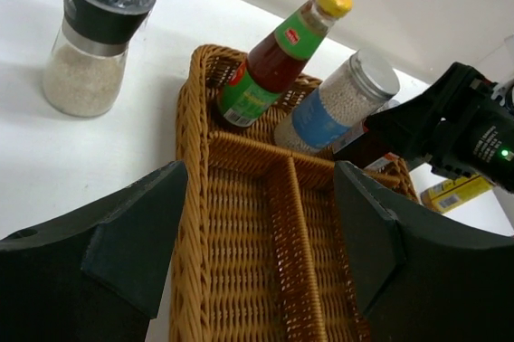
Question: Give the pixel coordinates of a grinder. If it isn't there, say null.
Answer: column 95, row 30

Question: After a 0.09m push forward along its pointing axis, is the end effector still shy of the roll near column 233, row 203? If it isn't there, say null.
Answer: null

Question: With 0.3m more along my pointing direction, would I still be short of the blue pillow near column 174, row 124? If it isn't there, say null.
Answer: null

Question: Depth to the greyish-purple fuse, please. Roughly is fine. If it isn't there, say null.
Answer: null

